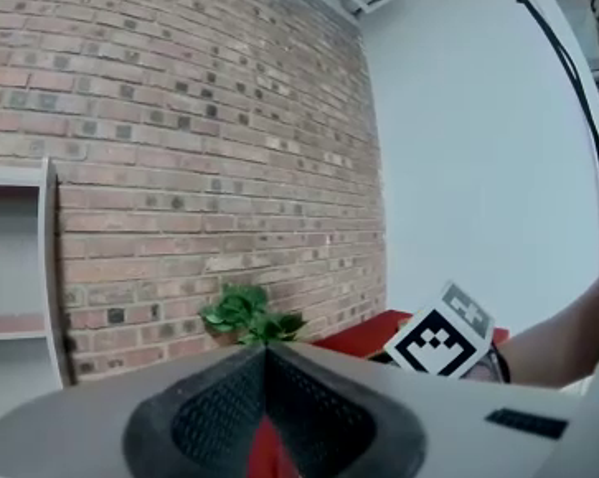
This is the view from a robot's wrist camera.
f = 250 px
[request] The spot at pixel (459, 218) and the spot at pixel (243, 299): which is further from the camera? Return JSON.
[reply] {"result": "spot at pixel (459, 218)"}
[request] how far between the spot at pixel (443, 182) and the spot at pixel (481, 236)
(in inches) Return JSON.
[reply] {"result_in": 12.9}
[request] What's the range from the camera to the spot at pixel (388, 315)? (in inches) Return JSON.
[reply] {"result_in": 51.4}
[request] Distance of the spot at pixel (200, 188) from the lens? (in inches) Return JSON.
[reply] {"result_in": 26.2}
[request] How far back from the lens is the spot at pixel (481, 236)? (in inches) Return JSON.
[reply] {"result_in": 42.6}
